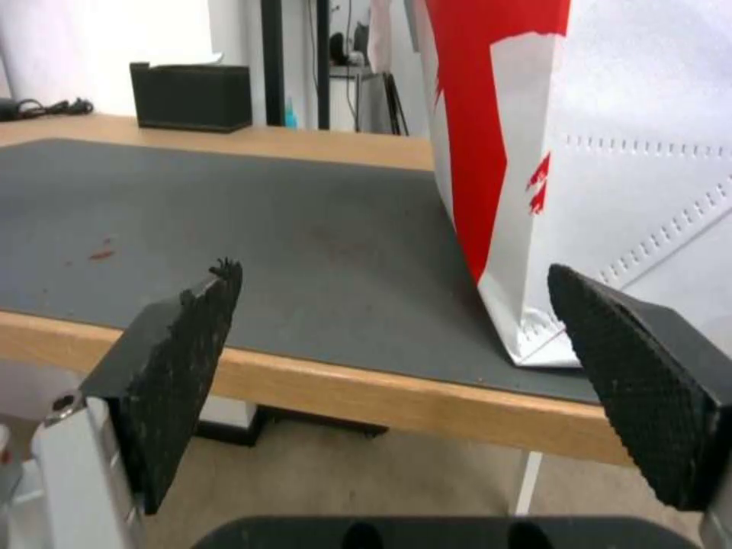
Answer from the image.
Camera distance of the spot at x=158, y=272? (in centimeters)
30.7cm.
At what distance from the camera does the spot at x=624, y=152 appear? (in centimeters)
19.7cm.
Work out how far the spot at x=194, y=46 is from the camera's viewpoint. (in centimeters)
84.1cm.
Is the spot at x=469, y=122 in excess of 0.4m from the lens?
No.
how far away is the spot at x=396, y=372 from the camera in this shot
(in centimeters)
23.7cm.
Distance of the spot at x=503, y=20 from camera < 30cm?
Yes.
